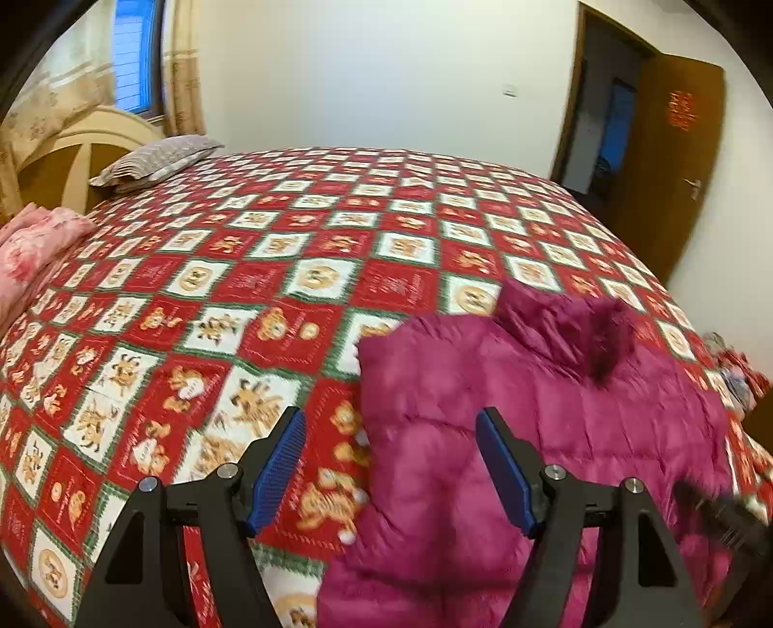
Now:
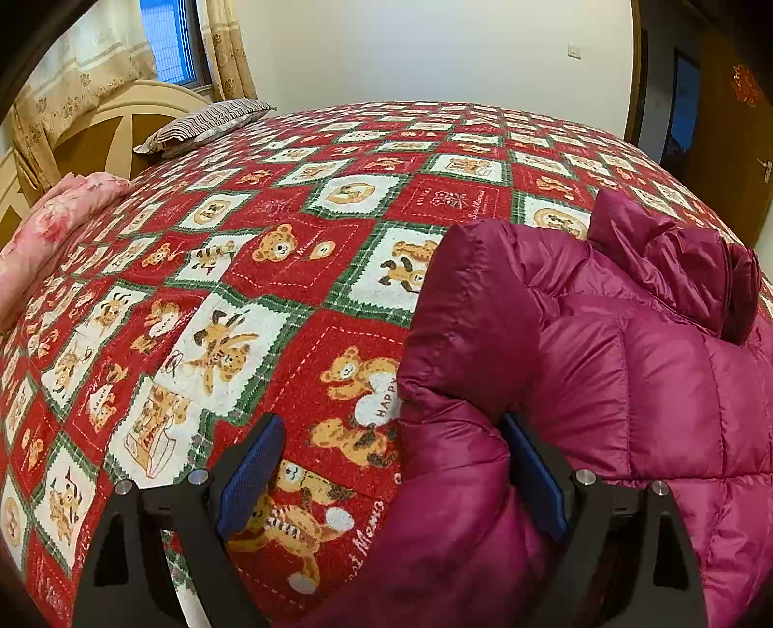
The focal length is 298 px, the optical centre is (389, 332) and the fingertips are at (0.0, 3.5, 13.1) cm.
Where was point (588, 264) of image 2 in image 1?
[488, 337]
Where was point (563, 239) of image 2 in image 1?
[472, 322]
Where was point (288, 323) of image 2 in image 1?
[302, 388]
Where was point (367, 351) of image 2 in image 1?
[356, 403]
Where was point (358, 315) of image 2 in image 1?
[345, 380]
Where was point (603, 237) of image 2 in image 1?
[502, 314]
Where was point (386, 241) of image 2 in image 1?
[354, 325]
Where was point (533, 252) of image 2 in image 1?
[449, 337]
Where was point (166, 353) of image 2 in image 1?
[208, 412]
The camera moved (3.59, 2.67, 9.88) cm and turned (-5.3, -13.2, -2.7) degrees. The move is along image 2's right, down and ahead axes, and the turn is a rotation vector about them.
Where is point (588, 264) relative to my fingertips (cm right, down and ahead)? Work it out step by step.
Same point in image 1: (488, 337)
Lens distortion: too large to triangulate
Depth ≈ 14.3 cm
Right of the camera ≈ 11.6 cm
Down from the camera ≈ -4.0 cm
Offset = (right, down, depth) − fingertips = (11.6, -4.0, 14.3) − (0.0, 3.5, 13.1) = (11.6, -7.5, 1.2) cm
Between the fingers? no
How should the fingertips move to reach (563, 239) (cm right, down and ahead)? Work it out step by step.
Same point in image 1: (472, 322)
Lens distortion: too large to triangulate
Depth ≈ 15.3 cm
Right of the camera ≈ 10.6 cm
Down from the camera ≈ -5.7 cm
Offset = (right, down, depth) − fingertips = (10.6, -5.7, 15.3) − (0.0, 3.5, 13.1) = (10.6, -9.2, 2.2) cm
Between the fingers? no
